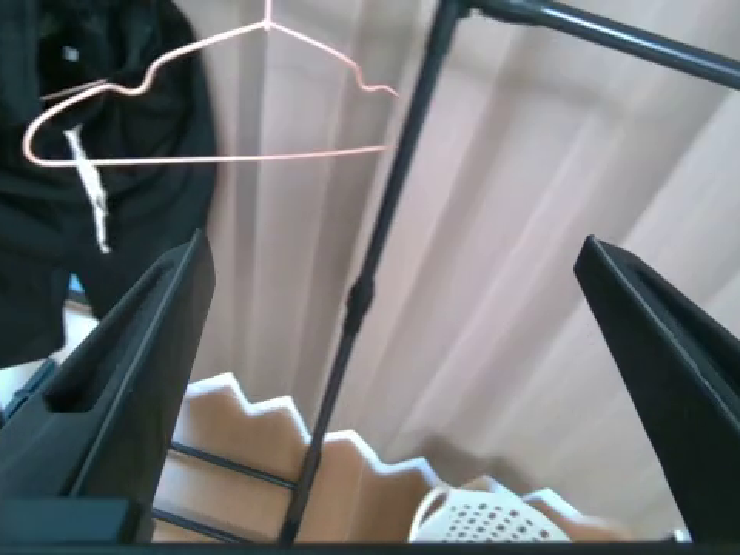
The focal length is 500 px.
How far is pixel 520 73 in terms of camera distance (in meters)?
0.639

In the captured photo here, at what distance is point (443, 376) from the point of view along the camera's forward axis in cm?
109.2

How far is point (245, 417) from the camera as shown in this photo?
1.321 meters

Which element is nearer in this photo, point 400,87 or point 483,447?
point 400,87

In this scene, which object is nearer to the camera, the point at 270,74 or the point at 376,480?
the point at 270,74

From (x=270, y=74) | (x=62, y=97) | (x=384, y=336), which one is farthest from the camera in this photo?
(x=384, y=336)

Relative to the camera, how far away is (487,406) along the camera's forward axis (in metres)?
1.128

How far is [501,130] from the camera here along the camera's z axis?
69.5 cm

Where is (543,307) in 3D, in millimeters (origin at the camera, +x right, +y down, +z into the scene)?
(315, 55, 902)

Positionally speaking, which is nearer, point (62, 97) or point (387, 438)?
point (62, 97)

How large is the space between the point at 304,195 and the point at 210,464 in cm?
75.3

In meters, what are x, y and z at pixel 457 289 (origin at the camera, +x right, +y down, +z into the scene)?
(0.160, 0.022, 0.916)

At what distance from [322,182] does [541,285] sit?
423 millimetres

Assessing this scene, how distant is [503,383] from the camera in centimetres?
106.7

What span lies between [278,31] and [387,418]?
914 mm

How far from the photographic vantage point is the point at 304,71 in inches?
28.04

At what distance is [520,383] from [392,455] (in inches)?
18.80

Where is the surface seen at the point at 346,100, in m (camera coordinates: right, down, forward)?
(-0.037, -0.264, 0.734)

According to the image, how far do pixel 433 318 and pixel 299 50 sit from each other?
543 millimetres

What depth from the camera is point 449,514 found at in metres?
0.863

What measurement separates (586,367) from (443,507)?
393 millimetres

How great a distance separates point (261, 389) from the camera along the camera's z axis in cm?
134.6

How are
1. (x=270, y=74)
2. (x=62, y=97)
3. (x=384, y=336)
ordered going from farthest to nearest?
(x=384, y=336)
(x=270, y=74)
(x=62, y=97)
